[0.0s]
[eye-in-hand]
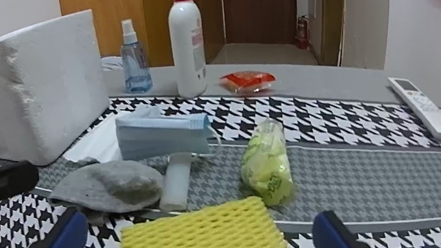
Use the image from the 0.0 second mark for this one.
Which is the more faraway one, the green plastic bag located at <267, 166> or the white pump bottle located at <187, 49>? the white pump bottle
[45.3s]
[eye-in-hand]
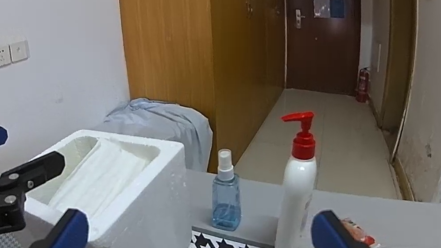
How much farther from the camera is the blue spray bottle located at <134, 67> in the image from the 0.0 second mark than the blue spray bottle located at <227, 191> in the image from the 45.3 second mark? 6.9 centimeters
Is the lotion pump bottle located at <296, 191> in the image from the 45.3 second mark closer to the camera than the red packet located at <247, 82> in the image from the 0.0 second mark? yes
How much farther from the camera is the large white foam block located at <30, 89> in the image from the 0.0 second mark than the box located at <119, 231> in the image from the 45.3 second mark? 4.6 centimeters
